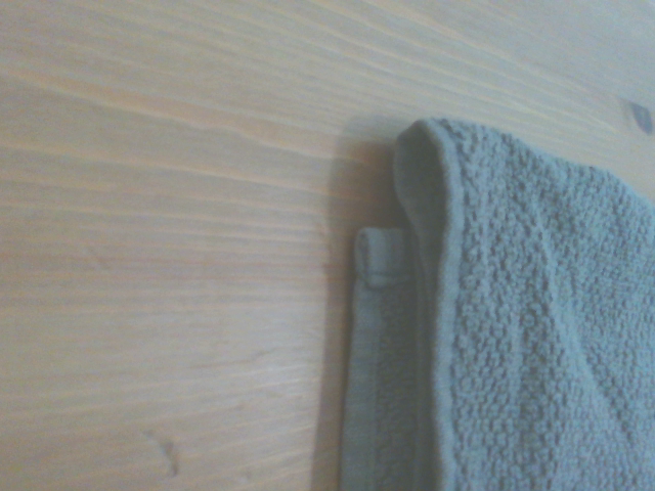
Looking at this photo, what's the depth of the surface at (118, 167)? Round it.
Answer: 13 centimetres
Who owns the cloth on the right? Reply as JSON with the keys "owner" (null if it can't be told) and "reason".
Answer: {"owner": null, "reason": "The photo doesn't show who owns it."}
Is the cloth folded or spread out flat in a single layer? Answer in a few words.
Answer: Folded over
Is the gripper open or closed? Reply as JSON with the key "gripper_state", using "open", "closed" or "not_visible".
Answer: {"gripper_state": "not_visible"}
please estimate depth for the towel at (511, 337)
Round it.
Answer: 17 centimetres
